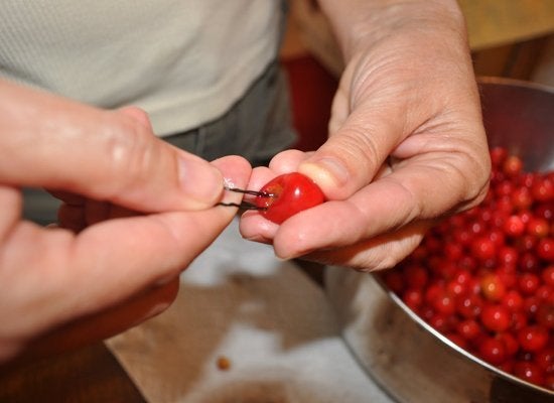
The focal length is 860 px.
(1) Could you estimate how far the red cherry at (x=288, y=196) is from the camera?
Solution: Roughly 259 millimeters.
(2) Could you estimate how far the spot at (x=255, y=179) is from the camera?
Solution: Roughly 276 millimeters.
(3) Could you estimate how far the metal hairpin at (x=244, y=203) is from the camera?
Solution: Roughly 275 millimeters.
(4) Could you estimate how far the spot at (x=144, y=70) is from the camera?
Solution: Roughly 343 millimeters.
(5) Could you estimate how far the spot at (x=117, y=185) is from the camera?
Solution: Roughly 219 millimeters.
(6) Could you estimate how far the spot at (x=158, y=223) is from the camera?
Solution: Roughly 232 millimeters.
